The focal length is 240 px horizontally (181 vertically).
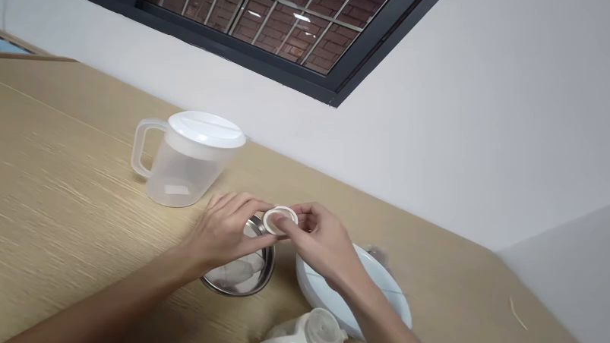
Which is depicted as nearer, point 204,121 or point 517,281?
point 204,121

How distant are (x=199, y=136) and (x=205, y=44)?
630 mm

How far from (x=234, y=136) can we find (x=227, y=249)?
216mm

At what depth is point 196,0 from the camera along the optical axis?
1.32m

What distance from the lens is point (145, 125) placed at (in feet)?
1.00

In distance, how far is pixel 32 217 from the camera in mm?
264

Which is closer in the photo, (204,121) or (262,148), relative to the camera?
(204,121)

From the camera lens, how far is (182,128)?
0.32 metres

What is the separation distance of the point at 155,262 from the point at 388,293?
38.7 cm

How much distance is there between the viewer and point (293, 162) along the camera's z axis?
2.704 ft

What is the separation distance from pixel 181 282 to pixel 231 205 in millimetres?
119

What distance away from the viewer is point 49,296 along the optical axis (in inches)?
8.99

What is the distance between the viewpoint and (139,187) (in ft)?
1.34

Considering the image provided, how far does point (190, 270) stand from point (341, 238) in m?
0.18

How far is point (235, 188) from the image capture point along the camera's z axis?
58.6cm

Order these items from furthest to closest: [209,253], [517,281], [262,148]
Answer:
1. [517,281]
2. [262,148]
3. [209,253]

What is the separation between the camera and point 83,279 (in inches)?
10.20

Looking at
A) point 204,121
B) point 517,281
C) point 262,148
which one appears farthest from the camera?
point 517,281

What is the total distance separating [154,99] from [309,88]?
0.56m

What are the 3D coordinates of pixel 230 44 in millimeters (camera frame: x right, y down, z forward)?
(-239, -558, 687)

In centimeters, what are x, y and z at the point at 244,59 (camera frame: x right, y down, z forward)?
(-19.3, -49.0, 70.4)

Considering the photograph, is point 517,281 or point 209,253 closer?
point 209,253

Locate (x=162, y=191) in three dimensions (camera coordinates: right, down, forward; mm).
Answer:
(-280, 57, 426)
